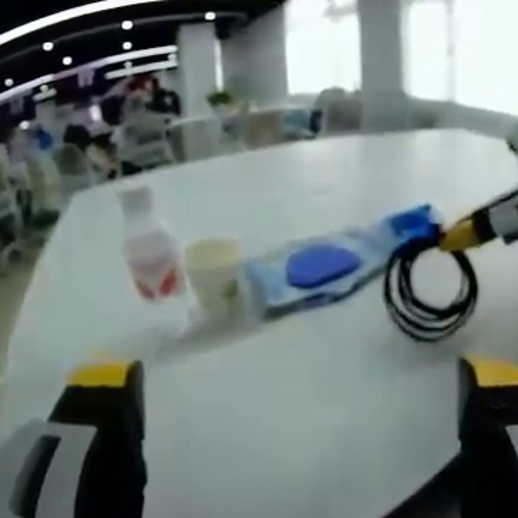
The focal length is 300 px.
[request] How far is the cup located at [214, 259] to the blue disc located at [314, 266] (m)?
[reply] about 0.149 m
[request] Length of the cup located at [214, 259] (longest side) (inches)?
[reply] about 4.0 in
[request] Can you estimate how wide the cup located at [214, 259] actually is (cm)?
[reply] about 5.5 cm
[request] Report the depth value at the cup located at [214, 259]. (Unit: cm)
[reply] about 31.8 cm
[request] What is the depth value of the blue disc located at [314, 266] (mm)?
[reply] about 413 mm
